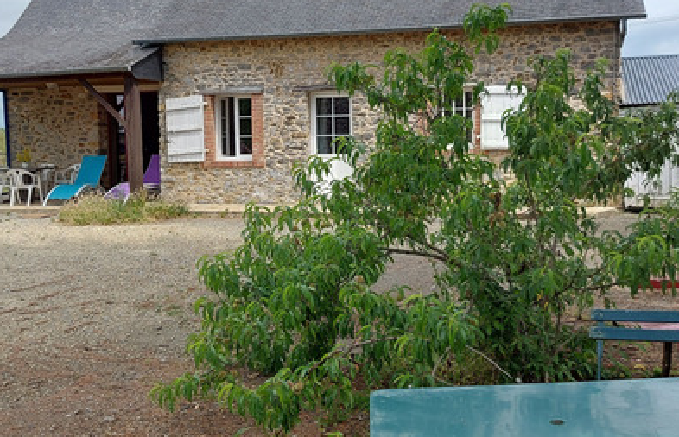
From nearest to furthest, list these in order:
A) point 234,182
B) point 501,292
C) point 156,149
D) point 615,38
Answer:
point 501,292
point 615,38
point 234,182
point 156,149

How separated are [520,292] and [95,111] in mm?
13565

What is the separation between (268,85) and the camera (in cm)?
1316

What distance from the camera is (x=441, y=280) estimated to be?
393cm

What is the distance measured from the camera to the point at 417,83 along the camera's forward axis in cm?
382

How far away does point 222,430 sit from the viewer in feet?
12.8

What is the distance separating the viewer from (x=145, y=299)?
6769 mm

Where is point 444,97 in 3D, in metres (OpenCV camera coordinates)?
(0.50, -0.58, 3.85)

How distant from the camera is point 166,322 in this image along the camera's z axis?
5.99 meters

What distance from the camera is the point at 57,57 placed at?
13679 mm

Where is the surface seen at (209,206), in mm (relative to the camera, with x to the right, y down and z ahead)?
(-2204, -209, 13638)

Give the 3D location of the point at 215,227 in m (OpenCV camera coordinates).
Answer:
(-1.79, 0.12, 11.53)

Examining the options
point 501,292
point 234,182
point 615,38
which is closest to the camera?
point 501,292

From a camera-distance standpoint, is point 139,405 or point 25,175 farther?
point 25,175

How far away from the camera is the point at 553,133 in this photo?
3.42m

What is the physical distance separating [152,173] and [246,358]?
449 inches

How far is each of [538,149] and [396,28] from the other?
907 centimetres

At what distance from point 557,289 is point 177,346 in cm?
281

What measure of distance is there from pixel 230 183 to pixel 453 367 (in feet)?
32.1

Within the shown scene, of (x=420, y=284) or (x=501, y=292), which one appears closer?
(x=501, y=292)

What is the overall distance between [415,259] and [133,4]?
32.3ft

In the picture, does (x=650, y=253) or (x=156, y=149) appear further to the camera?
(x=156, y=149)

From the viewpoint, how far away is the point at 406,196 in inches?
145
